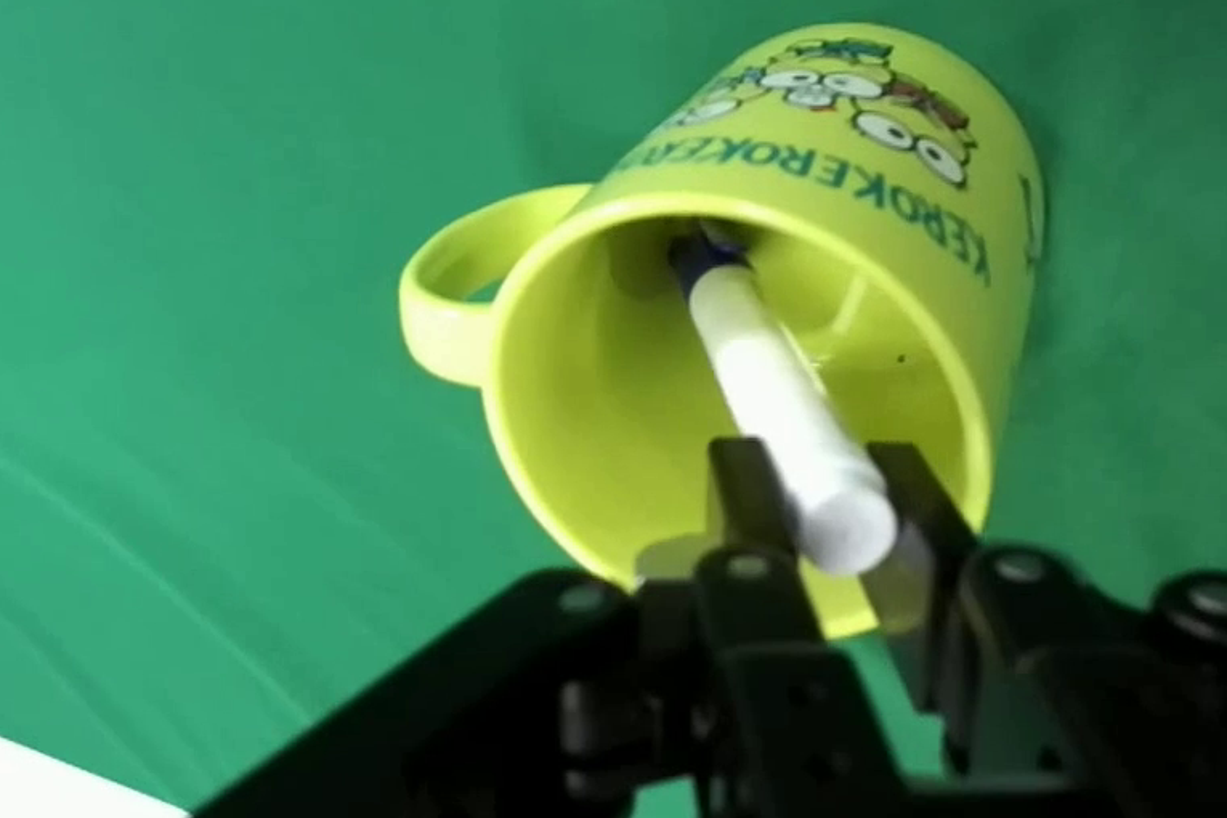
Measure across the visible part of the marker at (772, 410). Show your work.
Real size ≈ 1.4 cm
Edges: (740, 427), (819, 386)
Size in pixels = sqrt((819 - 740)^2 + (427 - 386)^2) = 89 px
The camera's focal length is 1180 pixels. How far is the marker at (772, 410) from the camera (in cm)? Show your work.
Depth = focal length * real size / size in pixels = 1180 * 1.4 / 89 = 18.6 cm
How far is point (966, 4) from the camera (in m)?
0.23
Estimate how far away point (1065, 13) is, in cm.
22.8
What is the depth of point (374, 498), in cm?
37.7
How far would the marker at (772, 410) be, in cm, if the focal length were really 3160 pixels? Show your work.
Depth = focal length * real size / size in pixels = 3160 * 1.4 / 89 = 49.7 cm
